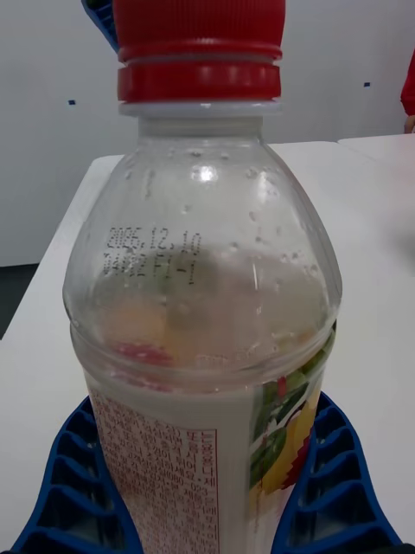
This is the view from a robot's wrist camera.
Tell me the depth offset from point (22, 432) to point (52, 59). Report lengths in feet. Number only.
3.1

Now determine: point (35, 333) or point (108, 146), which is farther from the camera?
point (108, 146)

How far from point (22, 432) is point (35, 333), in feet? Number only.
0.3

